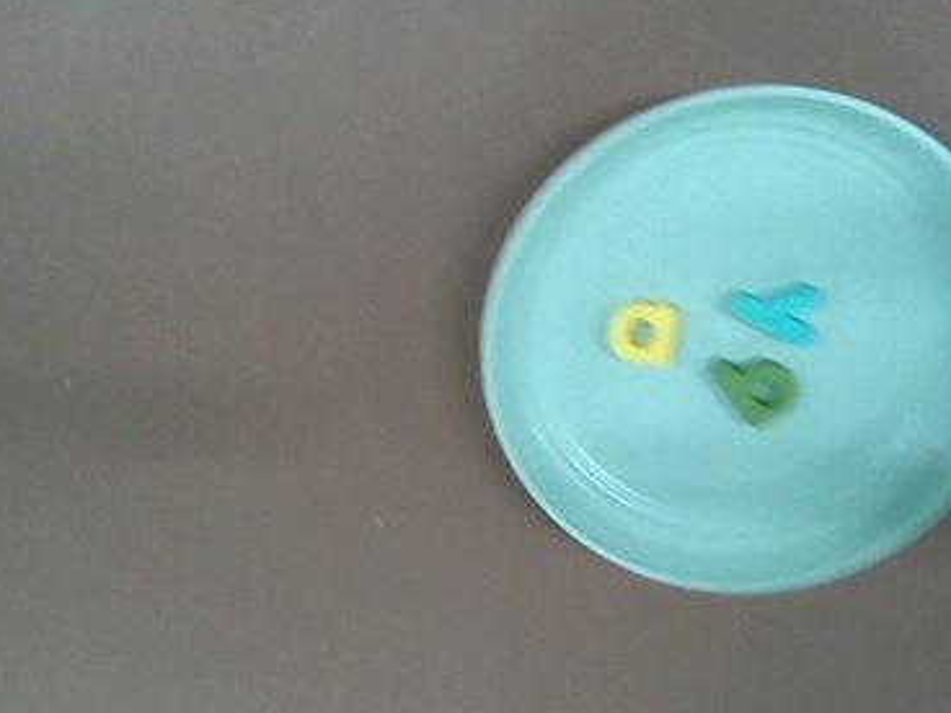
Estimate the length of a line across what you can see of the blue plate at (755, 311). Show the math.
Real size: about 19.6 cm
Opposite edges: (754, 89), (754, 590)
Size in pixels = 590 - 89 = 501 px
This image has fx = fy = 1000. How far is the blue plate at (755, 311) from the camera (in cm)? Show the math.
Depth = focal length * real size / size in pixels = 1000 * 19.6 / 501 = 39.1 cm
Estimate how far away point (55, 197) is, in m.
0.404
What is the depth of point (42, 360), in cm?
43.1
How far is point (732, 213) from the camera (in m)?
0.373
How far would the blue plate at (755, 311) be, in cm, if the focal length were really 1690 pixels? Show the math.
Depth = focal length * real size / size in pixels = 1690 * 19.6 / 501 = 66.1 cm
